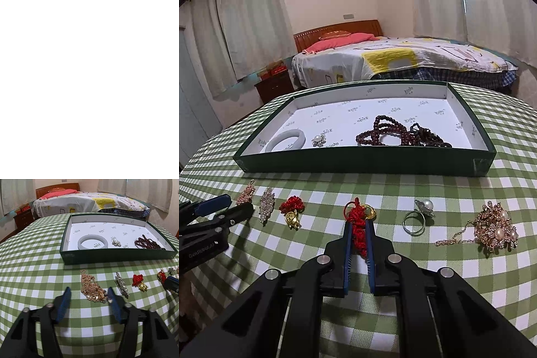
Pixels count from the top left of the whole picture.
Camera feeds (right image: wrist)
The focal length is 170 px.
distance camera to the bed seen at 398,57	483 millimeters
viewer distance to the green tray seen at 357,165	170 millimeters
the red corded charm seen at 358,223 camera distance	129 millimeters
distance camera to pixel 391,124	219 millimeters
